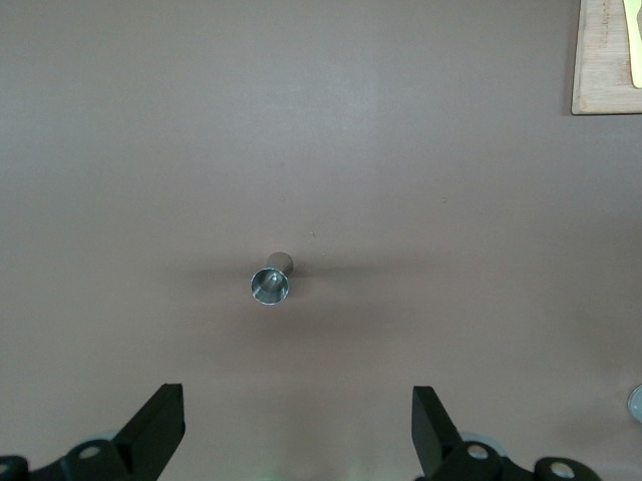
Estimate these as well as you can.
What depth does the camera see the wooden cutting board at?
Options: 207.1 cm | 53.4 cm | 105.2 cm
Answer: 53.4 cm
